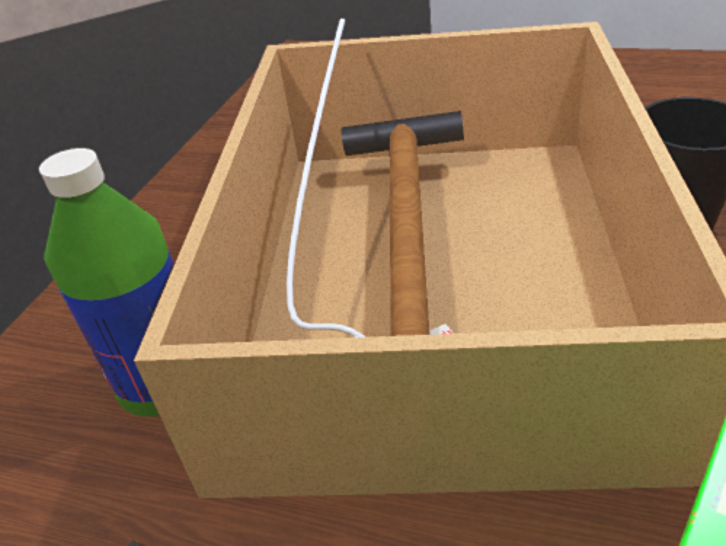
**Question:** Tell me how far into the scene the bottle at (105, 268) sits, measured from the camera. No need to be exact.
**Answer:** I'd estimate 40 cm.

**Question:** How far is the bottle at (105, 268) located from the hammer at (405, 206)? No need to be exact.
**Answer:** approx 23 cm

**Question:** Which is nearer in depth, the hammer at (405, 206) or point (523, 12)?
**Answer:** That would be the hammer at (405, 206).

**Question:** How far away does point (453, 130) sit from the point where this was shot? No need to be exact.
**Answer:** Roughly 62 cm from the viewpoint.

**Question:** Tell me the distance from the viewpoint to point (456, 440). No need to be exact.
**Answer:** 37 cm or so.

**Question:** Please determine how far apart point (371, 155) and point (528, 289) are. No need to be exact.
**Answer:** Best guess: 25 cm.

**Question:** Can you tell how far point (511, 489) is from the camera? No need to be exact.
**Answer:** Depth: 40 cm.

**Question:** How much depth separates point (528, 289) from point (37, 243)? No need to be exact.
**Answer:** I'd say 137 cm.

